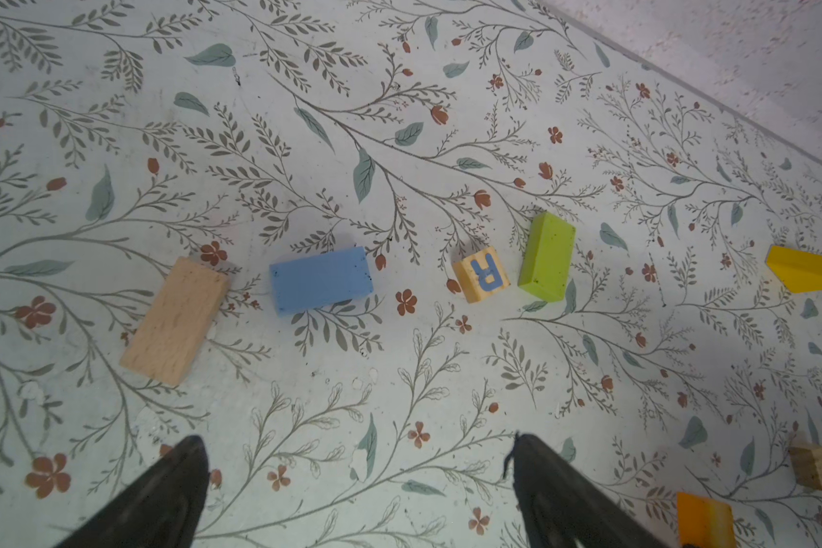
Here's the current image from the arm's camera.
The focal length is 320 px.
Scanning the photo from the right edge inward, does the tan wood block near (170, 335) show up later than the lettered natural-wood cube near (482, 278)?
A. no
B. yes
B
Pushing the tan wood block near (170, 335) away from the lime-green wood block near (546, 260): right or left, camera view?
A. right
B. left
B
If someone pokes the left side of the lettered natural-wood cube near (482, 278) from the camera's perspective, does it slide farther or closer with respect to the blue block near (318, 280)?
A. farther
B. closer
A
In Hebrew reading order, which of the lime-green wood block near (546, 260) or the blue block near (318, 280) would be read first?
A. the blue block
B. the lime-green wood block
B
